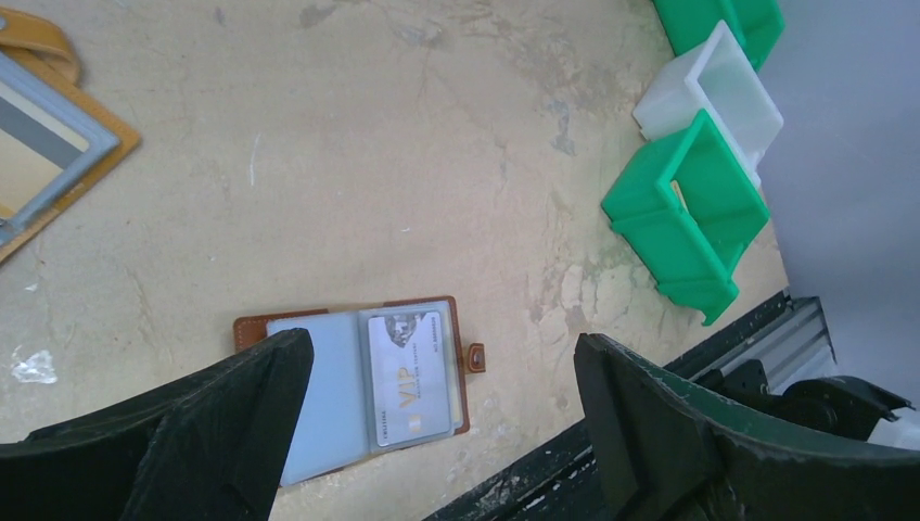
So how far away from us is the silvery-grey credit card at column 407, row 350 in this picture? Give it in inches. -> 13.0
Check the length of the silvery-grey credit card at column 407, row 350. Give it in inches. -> 3.4
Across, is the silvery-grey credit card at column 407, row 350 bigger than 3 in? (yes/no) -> no
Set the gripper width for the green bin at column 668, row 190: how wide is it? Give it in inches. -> 5.4
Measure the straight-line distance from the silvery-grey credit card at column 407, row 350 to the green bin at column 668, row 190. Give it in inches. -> 10.2
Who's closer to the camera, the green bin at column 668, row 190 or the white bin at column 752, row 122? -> green bin
